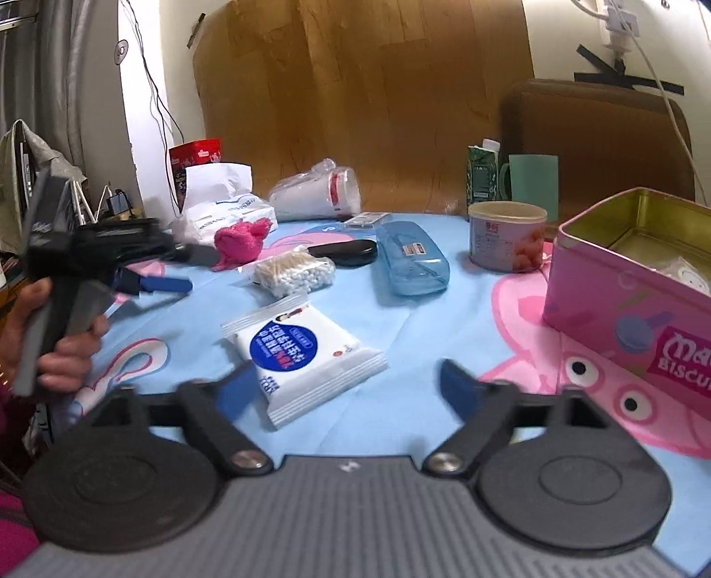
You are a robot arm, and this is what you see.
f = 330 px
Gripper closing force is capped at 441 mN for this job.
Does the blue cartoon tablecloth at pixel [422, 320] lie farther from the camera than the black case at pixel [345, 252]? (yes/no) No.
What's the range from the camera to the blue case at pixel [411, 258]? Answer in a sentence. The distance between the camera and the blue case at pixel [411, 258] comes out to 27.2 cm.
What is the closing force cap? 441 mN
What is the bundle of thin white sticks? It is a pack of cotton swabs.
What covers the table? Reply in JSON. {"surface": "blue tablecloth with pink cartoon characters"}
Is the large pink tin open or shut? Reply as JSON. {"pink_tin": "open"}
Tell me how far into the scene the green carton at pixel [482, 174] sits, measured from the camera. Answer in a sentence. The image puts the green carton at pixel [482, 174] at a depth of 45.7 cm.
